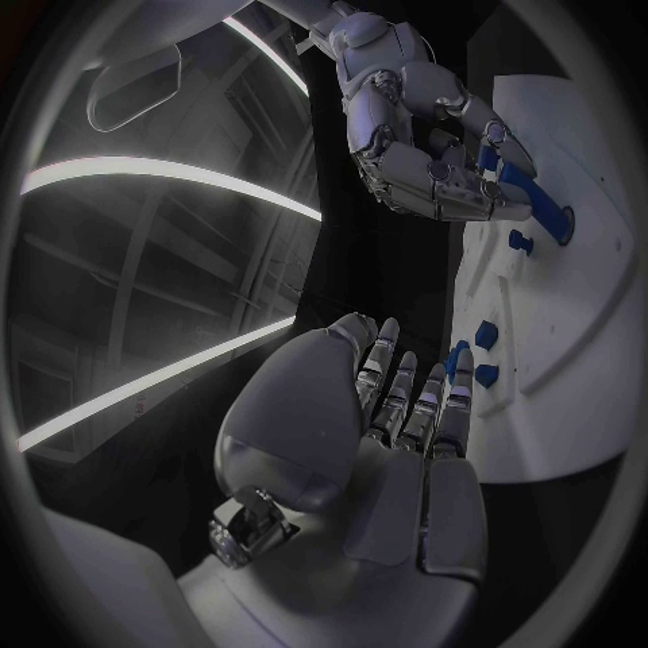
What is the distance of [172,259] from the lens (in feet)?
4.732

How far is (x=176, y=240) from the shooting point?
1.407 m

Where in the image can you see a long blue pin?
[533, 203]

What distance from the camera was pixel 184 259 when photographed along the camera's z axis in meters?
1.554

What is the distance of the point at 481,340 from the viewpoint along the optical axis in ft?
0.458

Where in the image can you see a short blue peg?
(519,242)

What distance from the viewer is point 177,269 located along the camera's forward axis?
1.530 meters

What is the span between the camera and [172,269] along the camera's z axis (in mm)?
1480

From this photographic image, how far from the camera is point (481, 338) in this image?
138 mm
